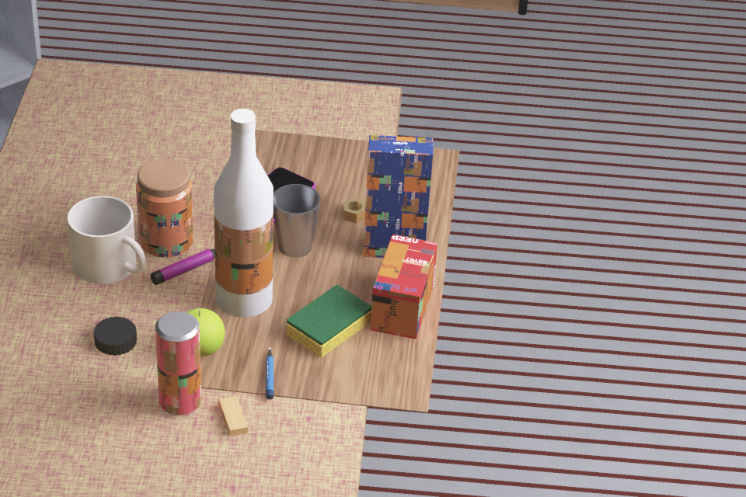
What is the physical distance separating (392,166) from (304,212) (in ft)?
0.454

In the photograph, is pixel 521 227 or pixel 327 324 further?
pixel 521 227

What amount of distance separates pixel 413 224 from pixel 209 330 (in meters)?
0.337

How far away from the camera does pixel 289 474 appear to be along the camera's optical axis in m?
2.059

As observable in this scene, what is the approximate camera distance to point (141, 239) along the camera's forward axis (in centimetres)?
235.0

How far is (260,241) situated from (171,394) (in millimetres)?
234

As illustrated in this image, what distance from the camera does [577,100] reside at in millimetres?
3878

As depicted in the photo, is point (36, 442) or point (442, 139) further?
point (442, 139)

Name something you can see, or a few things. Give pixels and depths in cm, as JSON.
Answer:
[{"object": "nut", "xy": [353, 210], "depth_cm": 242.1}, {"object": "pen", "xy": [270, 376], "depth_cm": 217.0}]

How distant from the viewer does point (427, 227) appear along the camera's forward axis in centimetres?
233.2

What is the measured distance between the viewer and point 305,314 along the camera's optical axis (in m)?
2.233

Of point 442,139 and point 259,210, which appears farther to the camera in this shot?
point 442,139

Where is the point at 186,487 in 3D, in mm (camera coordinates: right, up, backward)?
(-223, -285, -2037)

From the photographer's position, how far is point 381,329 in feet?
7.386

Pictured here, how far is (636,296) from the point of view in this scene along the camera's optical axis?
3373mm

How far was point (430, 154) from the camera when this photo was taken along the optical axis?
2253 millimetres

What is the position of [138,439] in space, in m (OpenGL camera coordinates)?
(-0.287, -0.234, -2.092)

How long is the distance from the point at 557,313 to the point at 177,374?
1384 mm
